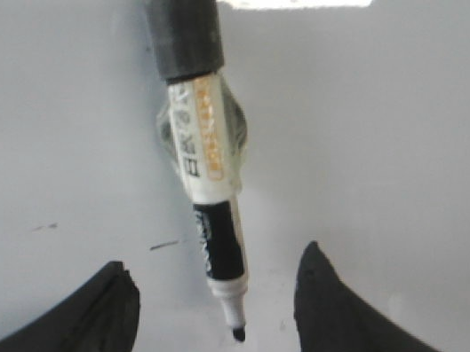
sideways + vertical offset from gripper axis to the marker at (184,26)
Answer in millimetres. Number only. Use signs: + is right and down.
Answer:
-8, -73
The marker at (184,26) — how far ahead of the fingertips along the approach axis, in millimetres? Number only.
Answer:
24
